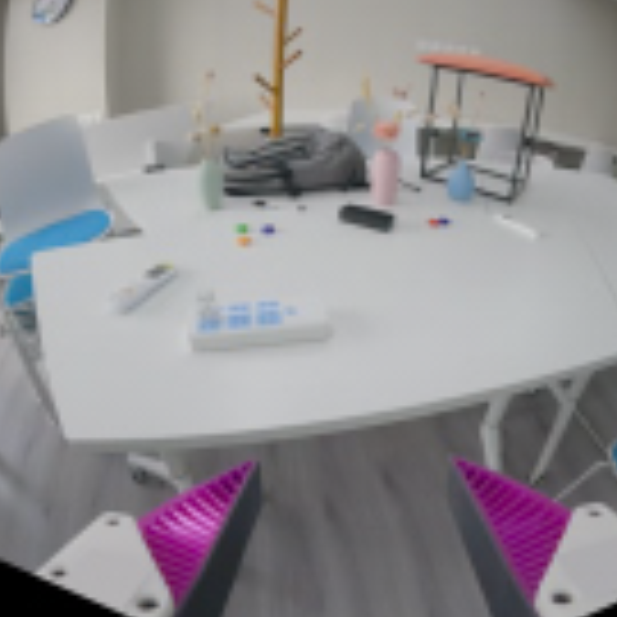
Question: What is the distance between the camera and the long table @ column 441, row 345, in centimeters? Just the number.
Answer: 59.1

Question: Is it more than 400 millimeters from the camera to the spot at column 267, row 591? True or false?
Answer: True

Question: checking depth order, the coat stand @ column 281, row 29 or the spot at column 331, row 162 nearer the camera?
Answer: spot at column 331, row 162

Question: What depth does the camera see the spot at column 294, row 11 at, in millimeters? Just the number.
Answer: 2429

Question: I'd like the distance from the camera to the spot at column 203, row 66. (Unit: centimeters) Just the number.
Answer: 258.6

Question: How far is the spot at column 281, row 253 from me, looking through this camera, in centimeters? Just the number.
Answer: 84.2

